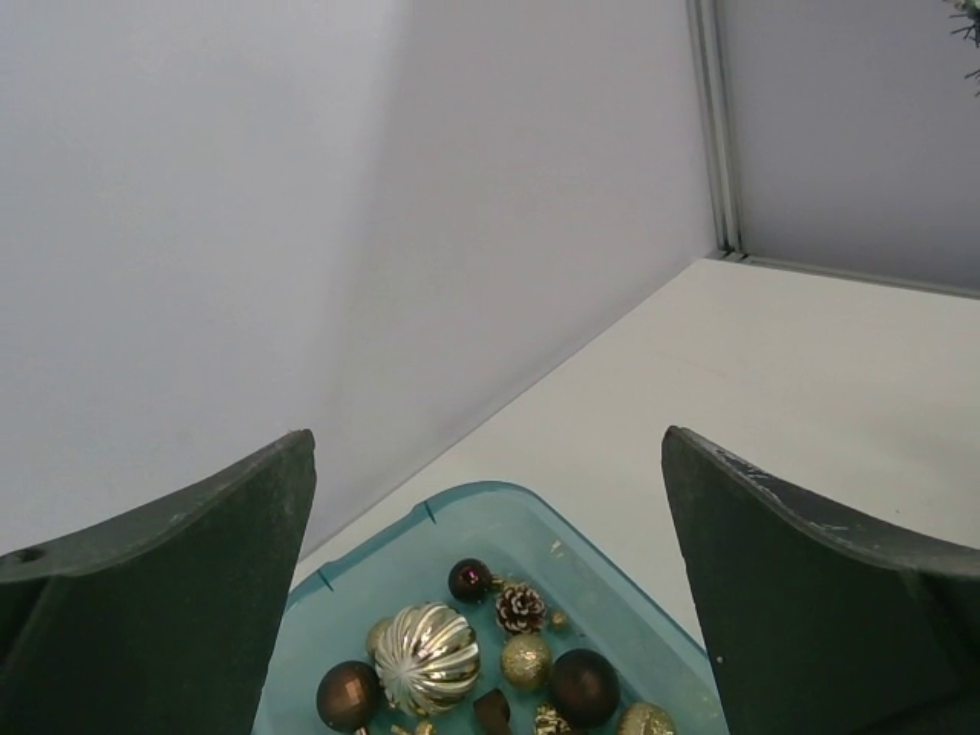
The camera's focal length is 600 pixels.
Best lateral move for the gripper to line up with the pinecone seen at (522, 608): right.
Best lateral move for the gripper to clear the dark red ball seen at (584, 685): left.
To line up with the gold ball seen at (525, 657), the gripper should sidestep right.
